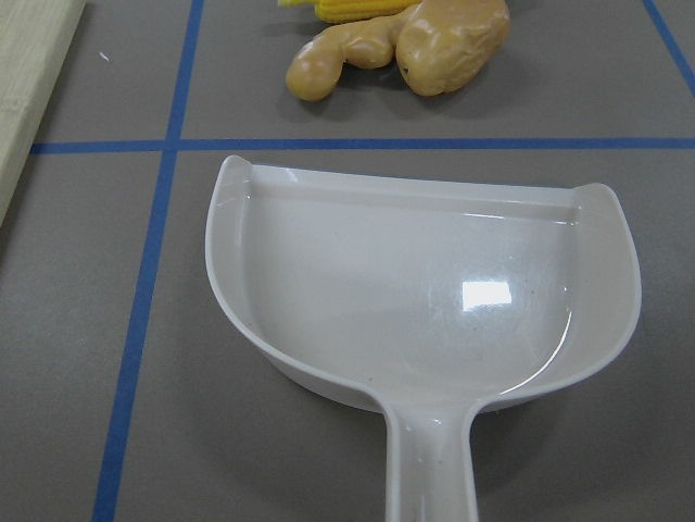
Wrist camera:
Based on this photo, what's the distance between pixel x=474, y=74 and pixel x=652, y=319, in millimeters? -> ~205 millimeters
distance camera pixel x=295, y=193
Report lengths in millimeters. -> ~325 millimeters
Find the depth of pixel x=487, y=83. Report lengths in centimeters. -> ~38.6 centimeters
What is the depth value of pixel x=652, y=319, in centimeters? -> ~28.9 centimeters
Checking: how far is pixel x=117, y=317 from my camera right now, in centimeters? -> ~28.2 centimeters
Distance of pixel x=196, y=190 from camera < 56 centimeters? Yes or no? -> yes
